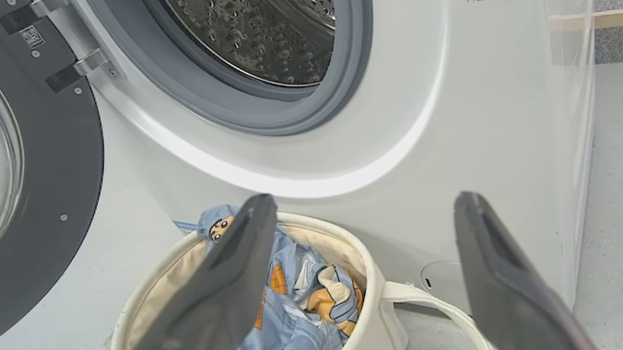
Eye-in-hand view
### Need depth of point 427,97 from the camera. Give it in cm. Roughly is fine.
37 centimeters

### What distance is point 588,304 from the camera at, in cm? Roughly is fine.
53 centimeters

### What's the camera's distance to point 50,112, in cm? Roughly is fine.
53 centimeters

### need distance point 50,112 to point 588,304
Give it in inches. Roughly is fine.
26 inches

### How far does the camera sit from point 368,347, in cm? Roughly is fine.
41 centimeters

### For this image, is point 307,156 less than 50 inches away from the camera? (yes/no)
Yes

